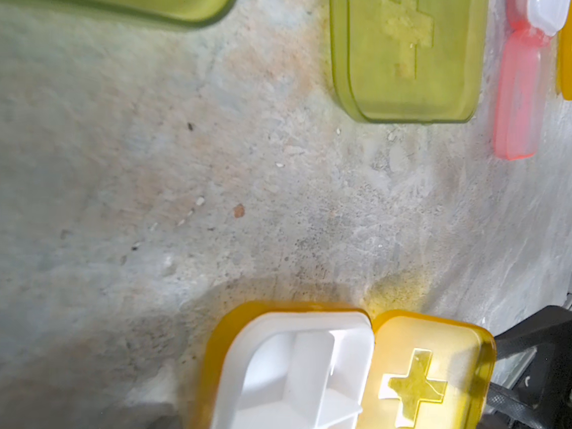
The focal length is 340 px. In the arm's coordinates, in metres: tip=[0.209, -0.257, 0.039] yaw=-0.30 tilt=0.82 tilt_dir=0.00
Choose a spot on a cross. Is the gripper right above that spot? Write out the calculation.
Cross: at (409, 25)
Spot straight below the gripper: (272, 384)
Gap right in the image: about 0.065 m
Gap up in the image: about 0.111 m
Image right, in the arm's axes = (cos(yaw), sin(yaw)) = (cos(-0.30), sin(-0.30)) = (0.955, -0.296)
Image up, in the arm's axes = (-sin(yaw), cos(yaw)) = (0.296, 0.955)
Move = gap right * image right + gap up * image up = 0.065 * (0.955, -0.296) + 0.111 * (0.296, 0.955) = (0.095, 0.087) m
New position = tip + move = (0.209, -0.257) + (0.095, 0.087) = (0.304, -0.170) m
Length of the move = sqrt(0.095^2 + 0.087^2) = 0.129 m
Lined up (within 0.02 m)? 0.129 >= 0.02, so no
